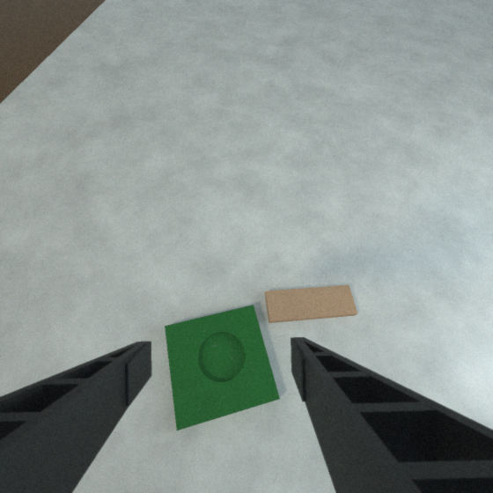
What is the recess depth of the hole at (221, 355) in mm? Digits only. 5
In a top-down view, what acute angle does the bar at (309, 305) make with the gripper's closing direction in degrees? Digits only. 4
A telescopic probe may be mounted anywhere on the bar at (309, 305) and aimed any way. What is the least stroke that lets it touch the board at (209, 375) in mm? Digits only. 12
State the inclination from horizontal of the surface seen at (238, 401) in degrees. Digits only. 0
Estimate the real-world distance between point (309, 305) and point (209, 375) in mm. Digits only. 128
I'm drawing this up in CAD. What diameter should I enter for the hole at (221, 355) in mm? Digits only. 46
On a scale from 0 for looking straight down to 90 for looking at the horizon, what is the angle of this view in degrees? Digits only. 30
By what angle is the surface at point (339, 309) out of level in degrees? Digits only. 0
